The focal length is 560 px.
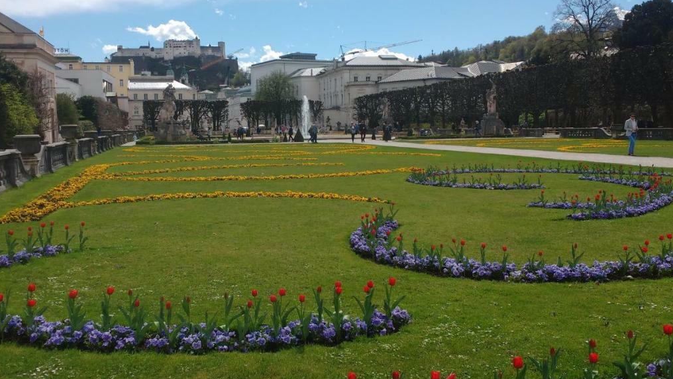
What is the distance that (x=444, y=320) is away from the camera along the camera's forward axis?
472 cm

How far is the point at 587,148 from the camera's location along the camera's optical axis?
2736 cm

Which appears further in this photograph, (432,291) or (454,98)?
(454,98)

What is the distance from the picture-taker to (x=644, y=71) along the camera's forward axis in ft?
130

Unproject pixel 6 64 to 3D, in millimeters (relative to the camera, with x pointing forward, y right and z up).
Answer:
(32003, -19688, 7439)

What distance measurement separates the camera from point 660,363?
378 centimetres

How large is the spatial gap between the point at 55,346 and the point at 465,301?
11.3 feet

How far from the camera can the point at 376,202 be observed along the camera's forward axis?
37.0ft

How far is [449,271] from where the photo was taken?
603 cm

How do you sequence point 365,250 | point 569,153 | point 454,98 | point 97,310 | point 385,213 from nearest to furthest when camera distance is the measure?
point 97,310, point 365,250, point 385,213, point 569,153, point 454,98

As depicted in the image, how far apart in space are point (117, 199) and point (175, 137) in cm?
3607

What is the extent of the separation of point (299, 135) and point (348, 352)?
45494 millimetres

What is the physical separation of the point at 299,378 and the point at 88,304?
242 cm

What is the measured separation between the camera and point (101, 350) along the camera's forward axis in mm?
4085

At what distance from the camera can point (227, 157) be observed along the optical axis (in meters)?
26.8

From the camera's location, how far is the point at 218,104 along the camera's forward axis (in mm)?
71969

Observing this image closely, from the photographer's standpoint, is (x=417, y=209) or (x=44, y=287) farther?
(x=417, y=209)

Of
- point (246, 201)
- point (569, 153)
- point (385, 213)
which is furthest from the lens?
point (569, 153)

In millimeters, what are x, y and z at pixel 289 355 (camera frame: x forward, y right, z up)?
(4066, -341, -1200)

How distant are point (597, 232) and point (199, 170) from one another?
14184mm

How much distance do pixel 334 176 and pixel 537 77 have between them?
38.4 metres

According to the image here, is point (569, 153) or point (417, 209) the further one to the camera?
point (569, 153)

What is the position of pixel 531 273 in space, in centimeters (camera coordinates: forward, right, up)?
(583, 197, -85)
